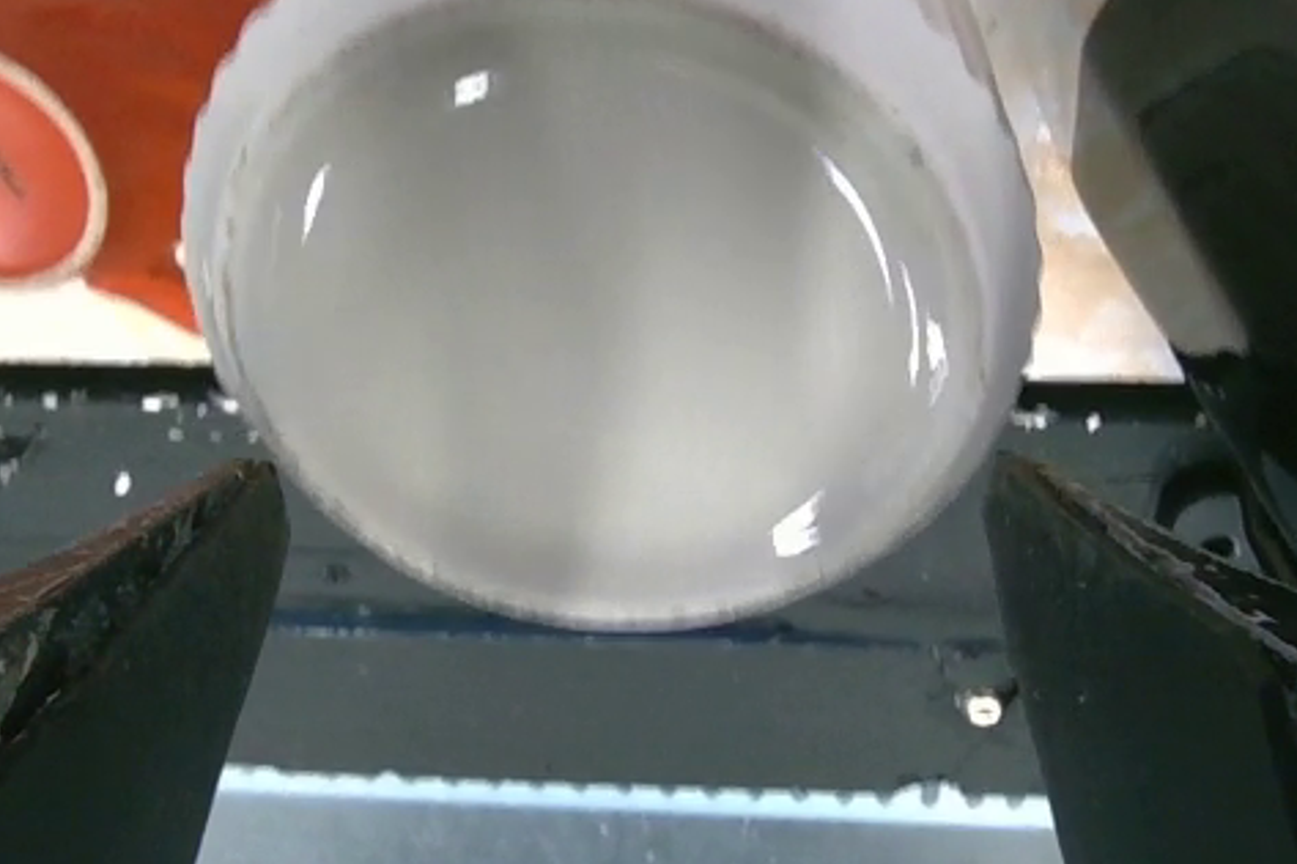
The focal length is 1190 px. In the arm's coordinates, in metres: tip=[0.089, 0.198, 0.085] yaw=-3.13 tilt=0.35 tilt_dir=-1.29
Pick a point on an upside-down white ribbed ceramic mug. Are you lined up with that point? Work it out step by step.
Upside-down white ribbed ceramic mug: pixel (612, 305)
Where the gripper would land: (632, 476)
Gap right in the picture ~ 0.001 m
Gap up in the picture ~ 0.039 m
Picture right, in the arm's axes = (cos(yaw), sin(yaw)) = (cos(-3.13), sin(-3.13)) = (-1.000, -0.012)
Picture up, in the arm's axes = (-sin(yaw), cos(yaw)) = (0.012, -1.000)
Move = gap right * picture right + gap up * picture up = 0.001 * (-1.000, -0.012) + 0.039 * (0.012, -1.000) = (-0.001, -0.039) m
Goal = tip + move = (0.089, 0.198) + (-0.001, -0.039) = (0.088, 0.159) m
Length of the move = sqrt((-0.001)**2 + (-0.039)**2) = 0.039 m
Lined up (within 0.02 m)? 0.039 >= 0.02, so no
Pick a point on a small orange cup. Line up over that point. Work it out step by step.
Small orange cup: pixel (23, 100)
Where the gripper would land: (632, 476)
Gap right in the picture ~ -0.080 m
Gap up in the picture ~ 0.041 m
Picture right, in the arm's axes = (cos(yaw), sin(yaw)) = (cos(-3.13), sin(-3.13)) = (-1.000, -0.012)
Picture up, in the arm's axes = (-sin(yaw), cos(yaw)) = (0.012, -1.000)
Move = gap right * picture right + gap up * picture up = -0.080 * (-1.000, -0.012) + 0.041 * (0.012, -1.000) = (0.080, -0.040) m
Goal = tip + move = (0.089, 0.198) + (0.080, -0.040) = (0.169, 0.158) m
Length of the move = sqrt(0.080**2 + (-0.040)**2) = 0.089 m
Already lined up (within 0.02 m)? 0.089 >= 0.02, so no
